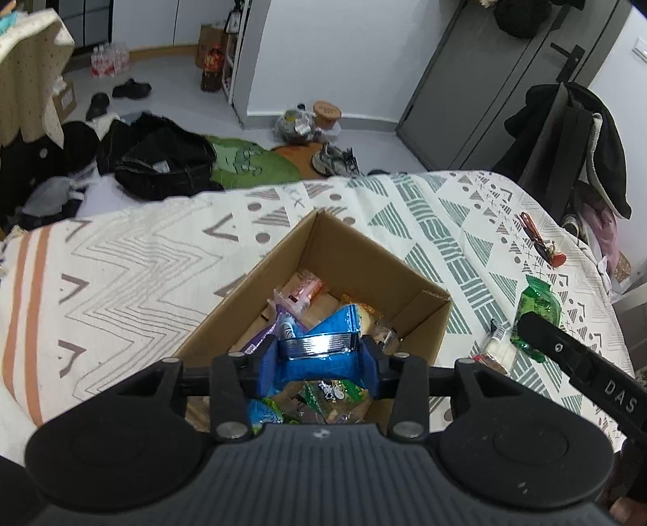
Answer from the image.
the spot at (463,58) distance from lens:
109.9 centimetres
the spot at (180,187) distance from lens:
76.7 centimetres
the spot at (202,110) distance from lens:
126.8 centimetres
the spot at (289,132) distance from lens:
119.6 centimetres
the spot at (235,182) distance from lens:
103.5 centimetres
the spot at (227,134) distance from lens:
120.1 centimetres
